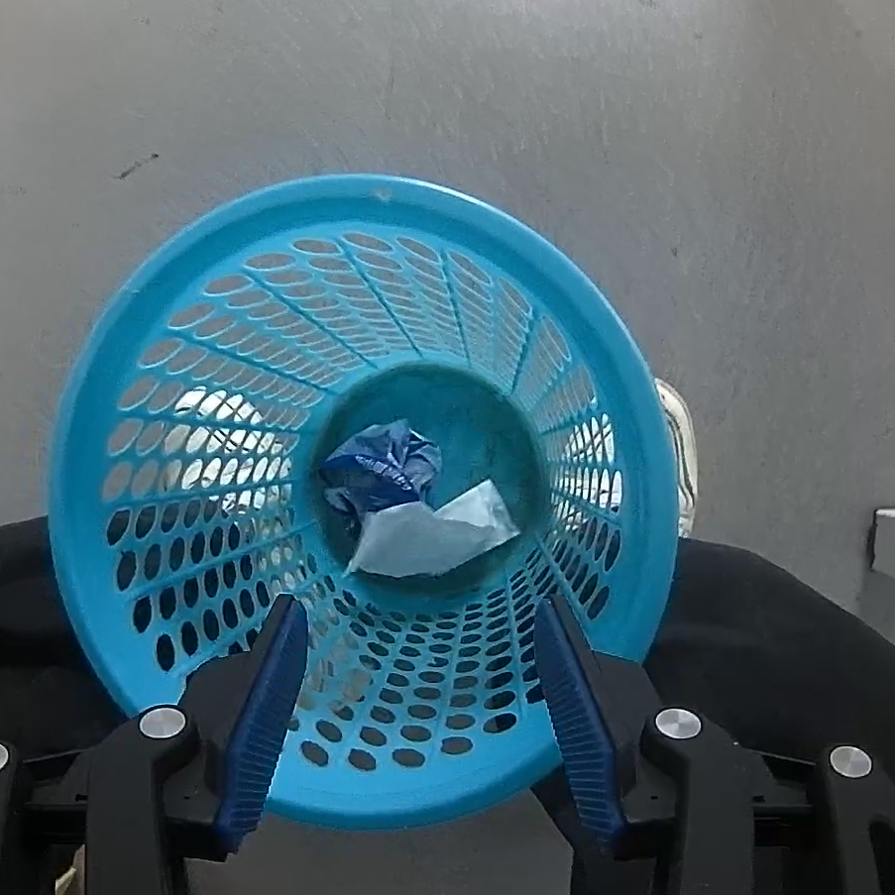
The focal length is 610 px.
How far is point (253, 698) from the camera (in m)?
0.09
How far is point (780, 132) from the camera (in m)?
0.40
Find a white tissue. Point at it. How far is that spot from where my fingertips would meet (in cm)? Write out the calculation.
Where the fingertips would meet: pixel (424, 628), depth: about 12.9 cm
White tissue: pixel (409, 538), depth: about 40.6 cm
Forward = object depth - fingertip depth = 40.6 - 12.9 = 27.7 cm
Right of the fingertips: about -0.7 cm
Down from the fingertips: about 1.6 cm
Distance = sqrt(forward^2 + right^2 + down^2) = sqrt(27.7^2 + (-0.7)^2 + 1.6^2) = 27.8 cm
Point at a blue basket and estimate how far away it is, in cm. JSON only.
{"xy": [315, 310], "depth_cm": 32.6}
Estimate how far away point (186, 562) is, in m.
0.32
